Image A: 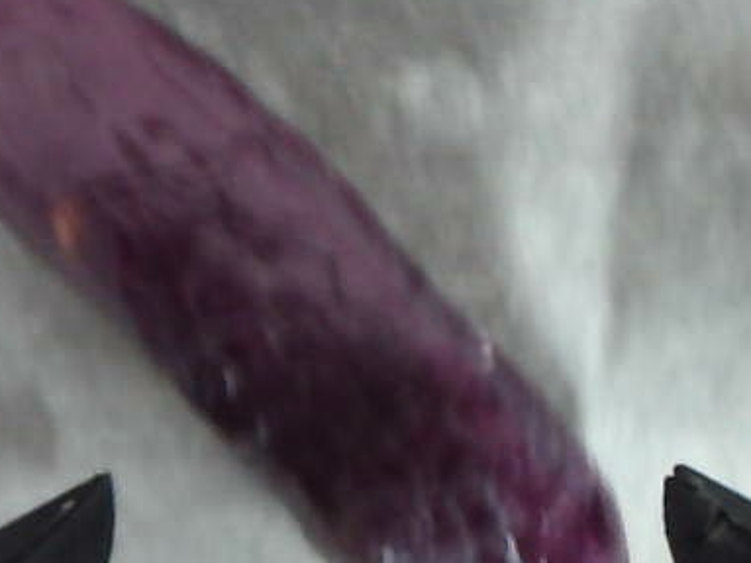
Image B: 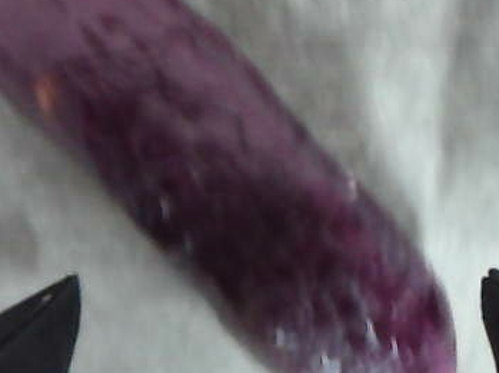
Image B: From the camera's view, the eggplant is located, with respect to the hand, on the left.
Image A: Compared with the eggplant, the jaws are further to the right in the image.
